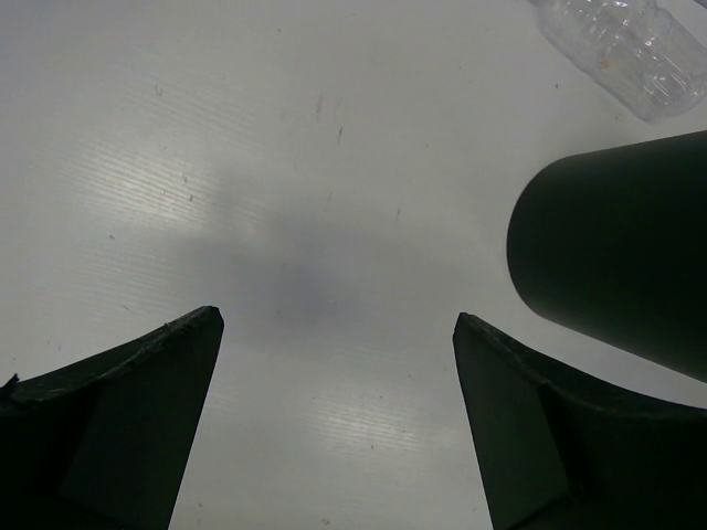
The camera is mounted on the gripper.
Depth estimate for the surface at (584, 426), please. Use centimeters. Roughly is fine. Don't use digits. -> seven centimetres
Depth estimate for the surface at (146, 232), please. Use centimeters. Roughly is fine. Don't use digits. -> thirty-three centimetres
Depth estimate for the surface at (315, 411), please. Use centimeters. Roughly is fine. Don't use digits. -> thirty-nine centimetres
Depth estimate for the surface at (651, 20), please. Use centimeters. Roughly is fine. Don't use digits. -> thirty-eight centimetres
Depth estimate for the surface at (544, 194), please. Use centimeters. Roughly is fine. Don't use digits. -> thirty-nine centimetres
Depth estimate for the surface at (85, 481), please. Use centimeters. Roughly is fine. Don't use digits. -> eight centimetres
